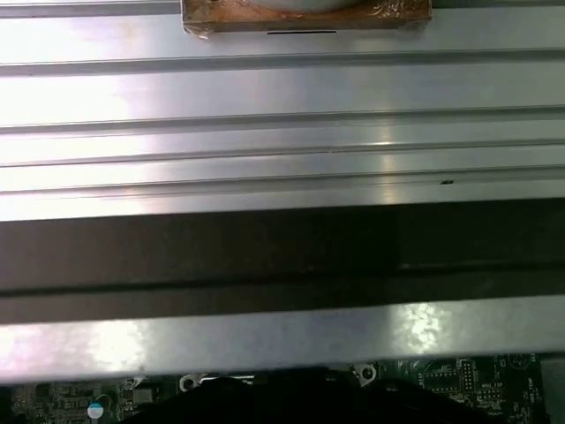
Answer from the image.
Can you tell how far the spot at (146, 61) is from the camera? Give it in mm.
221 mm.
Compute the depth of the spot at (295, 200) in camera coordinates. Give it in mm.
224 mm.
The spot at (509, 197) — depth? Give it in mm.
228 mm.
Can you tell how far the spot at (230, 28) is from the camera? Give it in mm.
220 mm.
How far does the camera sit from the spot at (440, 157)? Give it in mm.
229 mm.
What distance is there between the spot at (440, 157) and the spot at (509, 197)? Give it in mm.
53 mm.
